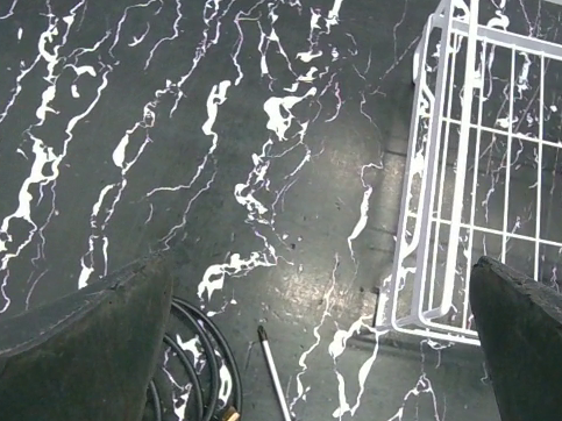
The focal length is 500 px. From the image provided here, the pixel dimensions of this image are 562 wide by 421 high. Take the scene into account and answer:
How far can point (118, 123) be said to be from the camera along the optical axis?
415mm

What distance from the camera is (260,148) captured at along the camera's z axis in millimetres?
418

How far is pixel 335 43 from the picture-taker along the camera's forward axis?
0.451 metres

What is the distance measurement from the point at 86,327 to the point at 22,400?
2.1 cm

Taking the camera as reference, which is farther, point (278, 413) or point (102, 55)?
point (102, 55)

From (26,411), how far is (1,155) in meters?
0.369

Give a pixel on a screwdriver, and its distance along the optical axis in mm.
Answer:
(285, 412), 356 mm

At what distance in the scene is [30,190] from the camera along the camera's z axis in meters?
0.395

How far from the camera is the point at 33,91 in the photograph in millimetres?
417

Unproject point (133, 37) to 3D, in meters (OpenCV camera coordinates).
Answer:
(-0.124, -0.146, 0.437)

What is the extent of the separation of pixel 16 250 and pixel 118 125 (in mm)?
120

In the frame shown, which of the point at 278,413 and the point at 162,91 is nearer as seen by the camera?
the point at 278,413

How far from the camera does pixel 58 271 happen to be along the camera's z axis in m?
0.380

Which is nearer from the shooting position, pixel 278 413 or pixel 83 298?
pixel 83 298

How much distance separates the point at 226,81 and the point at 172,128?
6.1 centimetres

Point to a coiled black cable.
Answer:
(192, 389)

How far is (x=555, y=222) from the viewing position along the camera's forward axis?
1.374 feet

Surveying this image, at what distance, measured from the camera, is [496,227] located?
413 mm

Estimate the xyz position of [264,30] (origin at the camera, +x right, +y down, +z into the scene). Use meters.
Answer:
(-0.013, -0.160, 0.449)
